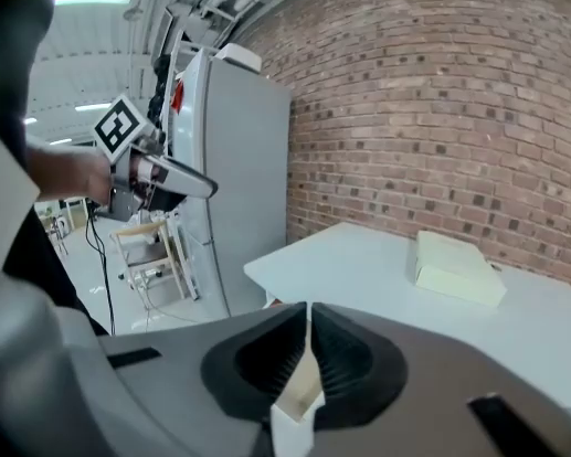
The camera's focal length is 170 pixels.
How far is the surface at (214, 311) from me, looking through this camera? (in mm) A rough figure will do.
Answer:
1061
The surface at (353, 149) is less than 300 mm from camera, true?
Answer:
Nope
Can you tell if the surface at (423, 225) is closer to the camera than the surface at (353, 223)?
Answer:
Yep
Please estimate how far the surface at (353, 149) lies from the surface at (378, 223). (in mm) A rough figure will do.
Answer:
393
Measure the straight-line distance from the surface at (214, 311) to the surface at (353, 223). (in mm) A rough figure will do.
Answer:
1063
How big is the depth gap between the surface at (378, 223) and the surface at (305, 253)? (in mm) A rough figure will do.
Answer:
180
